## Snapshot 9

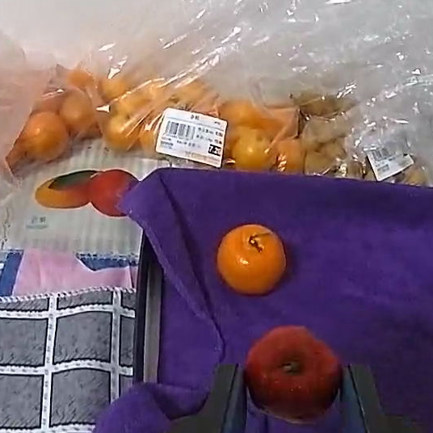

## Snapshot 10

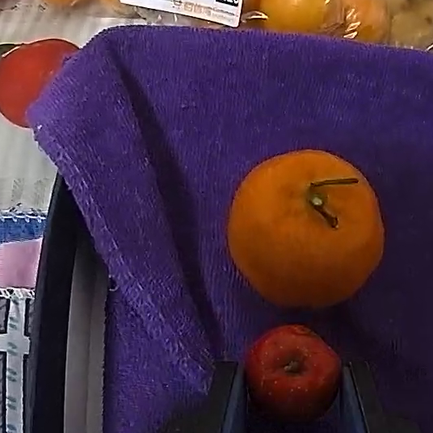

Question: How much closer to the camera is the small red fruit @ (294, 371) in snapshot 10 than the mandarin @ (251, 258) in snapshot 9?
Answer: 17.9 centimeters.

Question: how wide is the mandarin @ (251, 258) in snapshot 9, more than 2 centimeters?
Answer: Yep.

